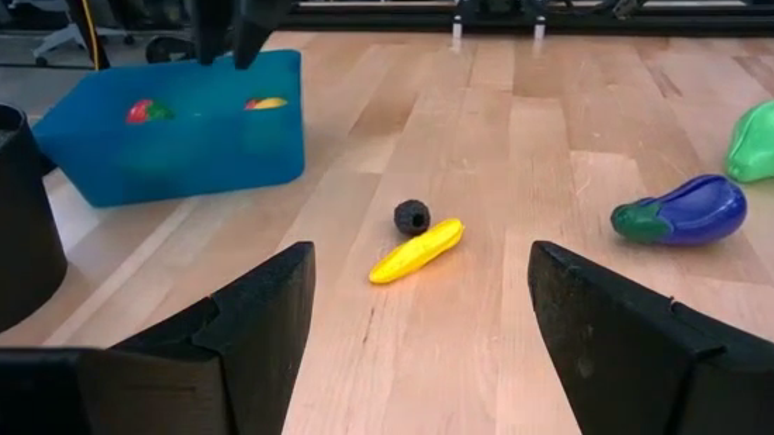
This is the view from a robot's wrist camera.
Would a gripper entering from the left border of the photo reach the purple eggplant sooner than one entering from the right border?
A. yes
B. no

B. no

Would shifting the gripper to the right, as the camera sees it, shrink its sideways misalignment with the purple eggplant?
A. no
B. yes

B. yes

